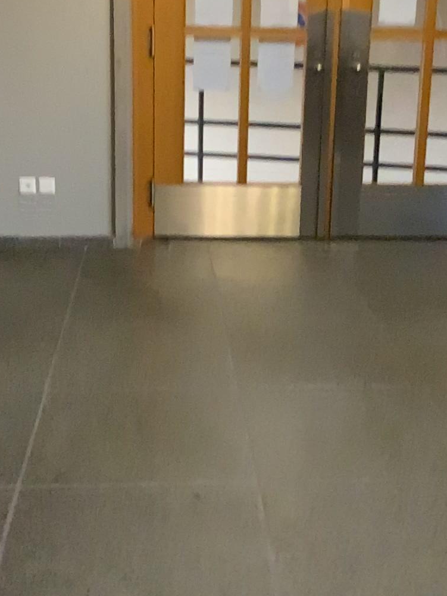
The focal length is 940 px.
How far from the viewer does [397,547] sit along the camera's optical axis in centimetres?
254

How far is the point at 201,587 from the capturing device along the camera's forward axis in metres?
2.36

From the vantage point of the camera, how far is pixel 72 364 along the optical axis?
363 cm

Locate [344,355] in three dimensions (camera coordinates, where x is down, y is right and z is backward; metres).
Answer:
(0.22, 0.48, -3.78)

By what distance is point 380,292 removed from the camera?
458cm

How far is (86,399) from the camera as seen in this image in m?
3.32

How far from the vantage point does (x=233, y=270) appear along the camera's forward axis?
4.91 metres

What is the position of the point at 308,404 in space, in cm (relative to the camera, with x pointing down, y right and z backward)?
(37, 30, -334)

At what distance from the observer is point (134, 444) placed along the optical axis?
3.03 m

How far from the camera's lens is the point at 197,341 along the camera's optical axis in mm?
3872

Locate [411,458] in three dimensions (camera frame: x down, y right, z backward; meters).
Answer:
(0.50, 0.59, -3.00)

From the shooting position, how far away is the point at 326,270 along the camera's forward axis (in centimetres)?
495
